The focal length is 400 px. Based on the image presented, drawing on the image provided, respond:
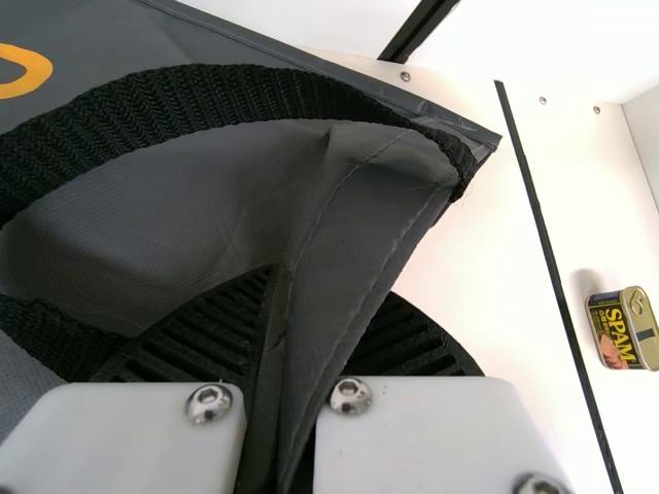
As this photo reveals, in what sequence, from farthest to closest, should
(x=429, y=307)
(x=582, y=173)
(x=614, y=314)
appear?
1. (x=582, y=173)
2. (x=614, y=314)
3. (x=429, y=307)

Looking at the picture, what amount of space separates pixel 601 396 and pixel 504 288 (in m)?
0.189

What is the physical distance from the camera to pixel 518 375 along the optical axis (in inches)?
17.20

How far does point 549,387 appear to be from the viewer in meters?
0.451

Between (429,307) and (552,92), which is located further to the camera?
(552,92)

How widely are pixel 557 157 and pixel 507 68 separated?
0.148 m

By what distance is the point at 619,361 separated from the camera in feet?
1.588

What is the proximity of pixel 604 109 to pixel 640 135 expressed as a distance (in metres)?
0.077

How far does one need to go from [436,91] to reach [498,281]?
247mm

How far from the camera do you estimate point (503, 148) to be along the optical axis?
526mm

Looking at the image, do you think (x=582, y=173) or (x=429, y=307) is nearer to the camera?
(x=429, y=307)

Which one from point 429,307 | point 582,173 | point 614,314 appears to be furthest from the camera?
point 582,173

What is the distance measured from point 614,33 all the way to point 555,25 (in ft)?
0.327

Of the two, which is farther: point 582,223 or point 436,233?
point 582,223

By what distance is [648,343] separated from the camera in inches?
18.66

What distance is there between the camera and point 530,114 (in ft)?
1.882

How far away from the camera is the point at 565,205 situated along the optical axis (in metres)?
0.553

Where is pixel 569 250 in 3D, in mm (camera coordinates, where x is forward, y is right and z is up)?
(531, 320, -13)

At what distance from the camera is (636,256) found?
59.5 centimetres

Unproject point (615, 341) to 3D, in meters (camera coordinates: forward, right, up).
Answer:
(0.484, 0.348, -0.123)

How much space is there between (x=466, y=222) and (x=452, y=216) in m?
0.021

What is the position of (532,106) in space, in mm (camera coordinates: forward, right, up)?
(581, 297, 196)

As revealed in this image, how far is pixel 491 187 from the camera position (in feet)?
1.633
